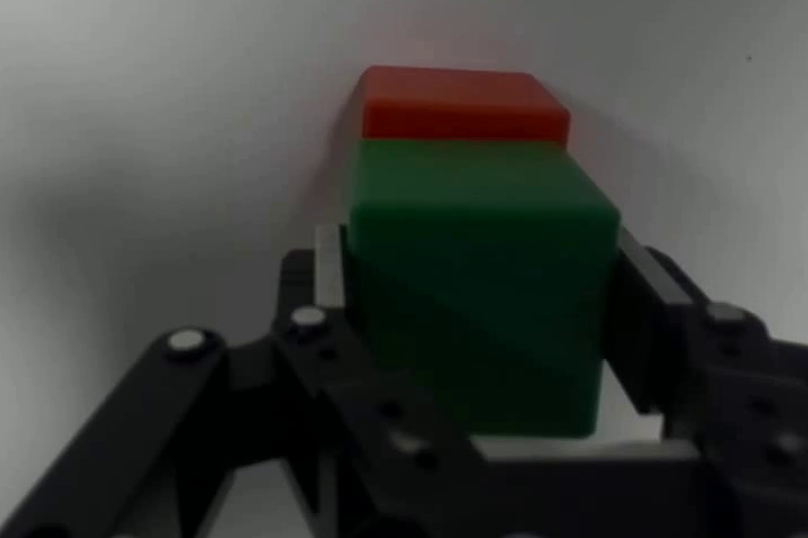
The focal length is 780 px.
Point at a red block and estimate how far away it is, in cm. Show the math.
Pixel: (428, 104)
Edge pixels: (363, 101), (565, 109)
Apparent span = √((565 - 363)² + (109 - 101)²) = 202 px
Actual span ≈ 4.9 cm
Depth = focal length · actual span / apparent span = 780 · 4.9 / 202 = 18.9 cm
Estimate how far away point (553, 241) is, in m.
0.145
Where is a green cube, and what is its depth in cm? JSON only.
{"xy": [484, 220], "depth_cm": 14.5}
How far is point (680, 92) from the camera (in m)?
0.230
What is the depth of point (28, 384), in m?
0.280
